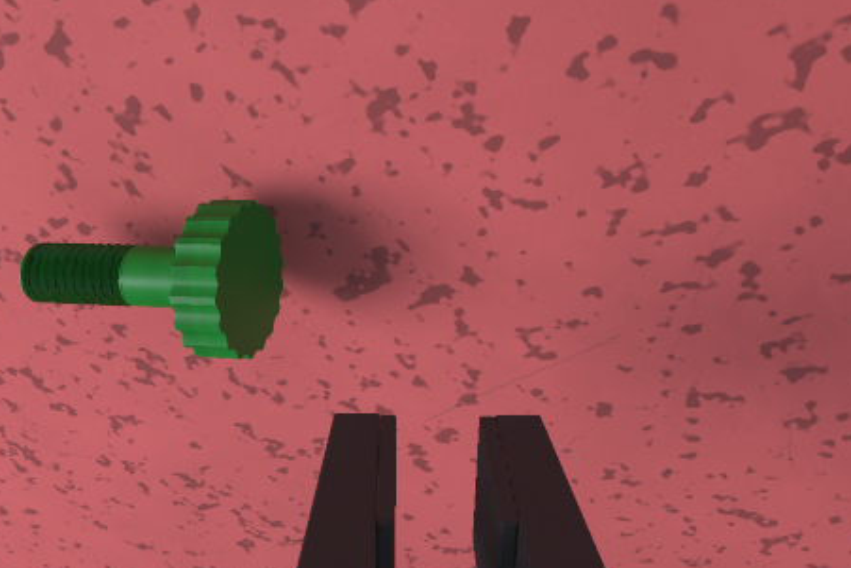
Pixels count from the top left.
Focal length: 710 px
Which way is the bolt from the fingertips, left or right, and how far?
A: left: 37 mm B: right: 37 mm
A
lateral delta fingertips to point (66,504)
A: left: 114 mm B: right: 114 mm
A
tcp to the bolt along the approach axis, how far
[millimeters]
16 mm
